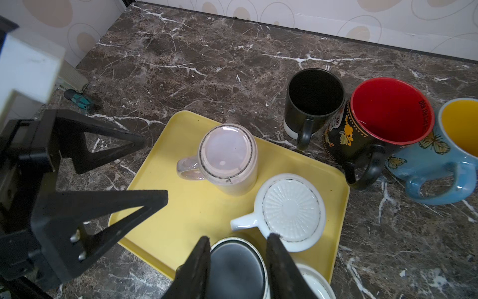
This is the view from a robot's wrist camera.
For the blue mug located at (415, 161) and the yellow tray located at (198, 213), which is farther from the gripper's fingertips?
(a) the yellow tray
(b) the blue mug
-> (b)
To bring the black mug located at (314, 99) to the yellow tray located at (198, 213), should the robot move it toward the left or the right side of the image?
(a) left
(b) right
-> (a)
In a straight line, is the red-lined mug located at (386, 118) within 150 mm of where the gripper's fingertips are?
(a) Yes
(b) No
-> (b)
